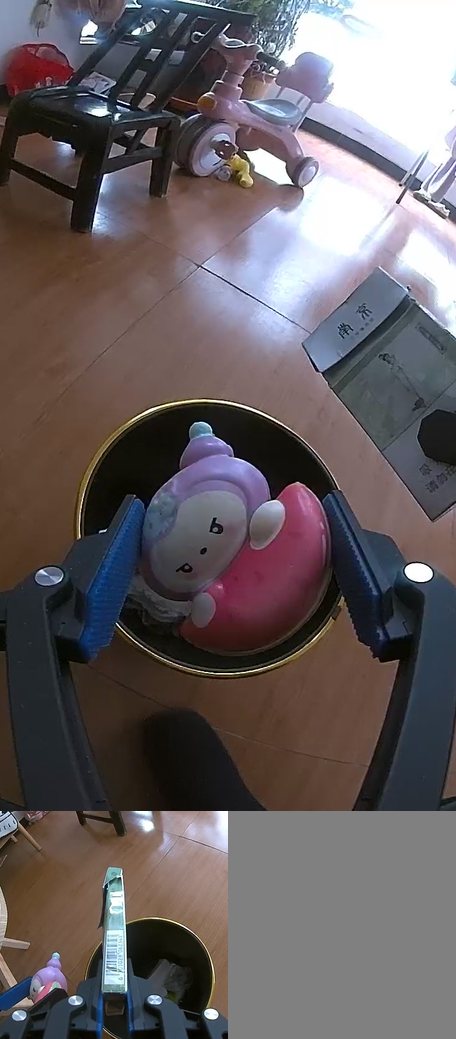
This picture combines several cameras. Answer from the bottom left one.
(1) the depth at the flat green carton at x=114, y=934? Round it.
Solution: ~4 inches
